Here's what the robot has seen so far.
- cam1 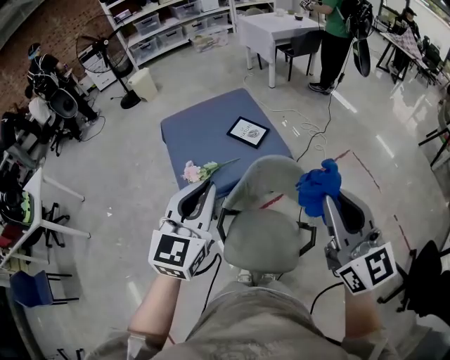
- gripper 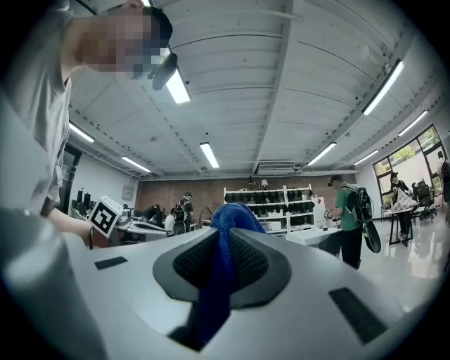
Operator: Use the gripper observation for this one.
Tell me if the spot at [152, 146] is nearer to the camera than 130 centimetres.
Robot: No.
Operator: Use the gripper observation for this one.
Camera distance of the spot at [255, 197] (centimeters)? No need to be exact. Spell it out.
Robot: Three hundred forty-five centimetres.
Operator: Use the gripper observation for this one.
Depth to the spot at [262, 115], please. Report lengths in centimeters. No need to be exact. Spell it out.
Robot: One hundred eighty-four centimetres.
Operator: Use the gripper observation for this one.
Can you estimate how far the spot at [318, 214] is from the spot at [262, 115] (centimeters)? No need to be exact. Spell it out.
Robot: Three hundred eighty centimetres.
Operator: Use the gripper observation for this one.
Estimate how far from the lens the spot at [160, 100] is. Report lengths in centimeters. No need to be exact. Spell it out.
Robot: One hundred forty-four centimetres.
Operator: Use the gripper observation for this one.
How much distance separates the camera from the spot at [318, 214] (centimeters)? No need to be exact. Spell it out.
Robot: Two hundred ninety-four centimetres.
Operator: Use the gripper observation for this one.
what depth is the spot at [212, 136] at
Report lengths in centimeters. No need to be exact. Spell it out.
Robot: Two hundred forty-six centimetres.
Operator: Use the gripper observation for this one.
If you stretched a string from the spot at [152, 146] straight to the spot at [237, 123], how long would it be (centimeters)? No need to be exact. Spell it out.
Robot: Two hundred forty-nine centimetres.
